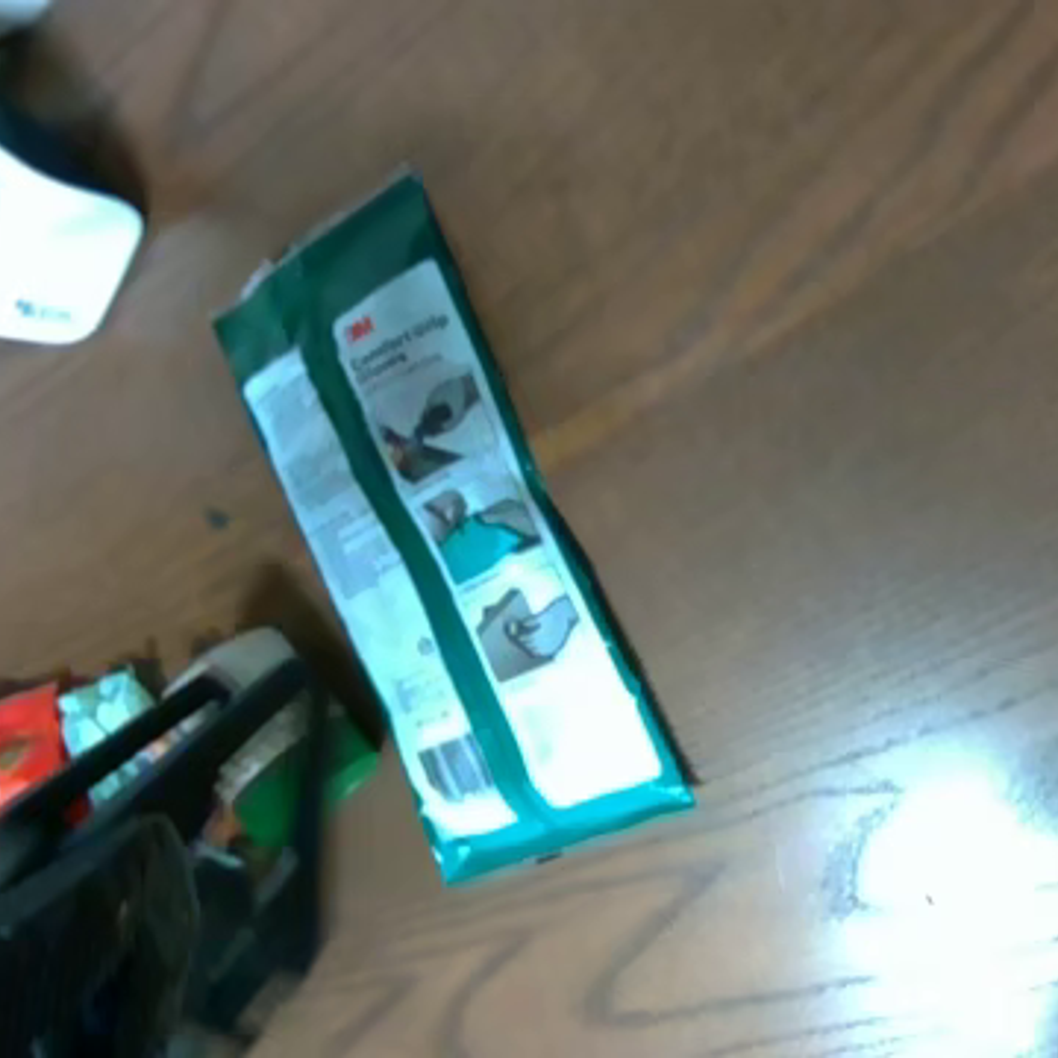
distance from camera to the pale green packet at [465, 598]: 42 centimetres.
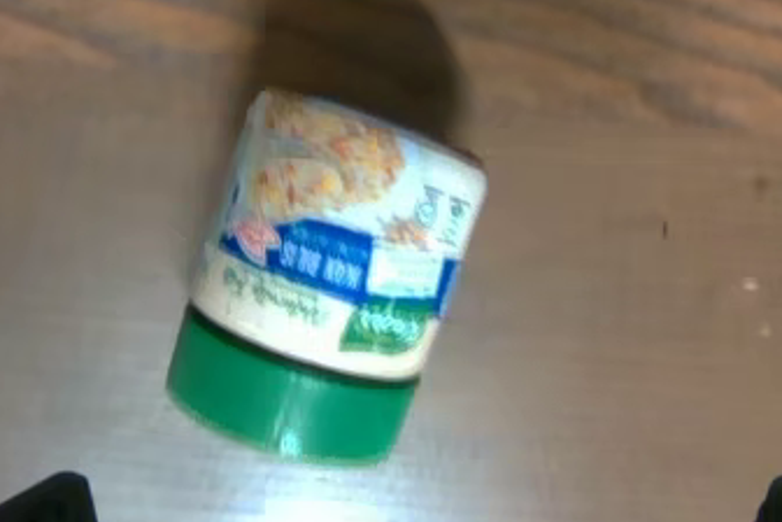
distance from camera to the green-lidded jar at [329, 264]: 17 centimetres.
